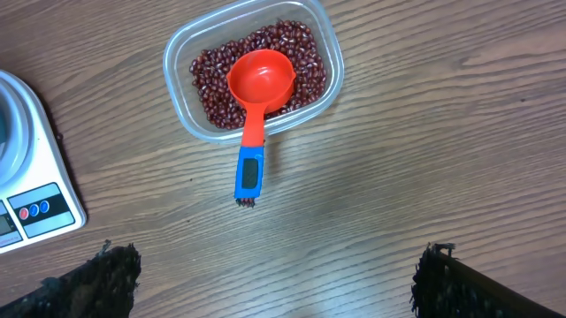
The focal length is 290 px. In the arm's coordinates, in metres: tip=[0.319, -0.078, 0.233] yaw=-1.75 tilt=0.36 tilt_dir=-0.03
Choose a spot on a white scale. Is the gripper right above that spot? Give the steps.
White scale: at (42, 212)
Going straight down, the gripper lands at: (293, 172)
Error right in the image: about -0.302 m
Error up in the image: about -0.051 m
Image right, in the arm's axes = (cos(yaw), sin(yaw)) = (cos(-1.75), sin(-1.75)) = (-0.178, -0.984)
Image up, in the arm's axes = (-sin(yaw), cos(yaw)) = (0.984, -0.178)
Move = error right * image right + error up * image up = -0.302 * (-0.178, -0.984) + (-0.051) * (0.984, -0.178) = (0.004, 0.306) m
New position = tip + move = (0.319, -0.078) + (0.004, 0.306) = (0.323, 0.228) m
Distance to move = sqrt(0.004^2 + 0.306^2) = 0.306 m
Lined up (within 0.02 m)? 0.306 >= 0.02, so no
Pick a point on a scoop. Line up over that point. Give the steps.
Scoop: at (260, 76)
Going straight down, the gripper lands at: (293, 172)
Error right in the image: about -0.034 m
Error up in the image: about 0.105 m
Image right, in the arm's axes = (cos(yaw), sin(yaw)) = (cos(-1.75), sin(-1.75)) = (-0.178, -0.984)
Image up, in the arm's axes = (-sin(yaw), cos(yaw)) = (0.984, -0.178)
Move = error right * image right + error up * image up = -0.034 * (-0.178, -0.984) + 0.105 * (0.984, -0.178) = (0.109, 0.015) m
New position = tip + move = (0.319, -0.078) + (0.109, 0.015) = (0.428, -0.063) m
Distance to move = sqrt(0.109^2 + 0.015^2) = 0.110 m
Lined up before the move (within 0.02 m)? 0.110 >= 0.02, so no
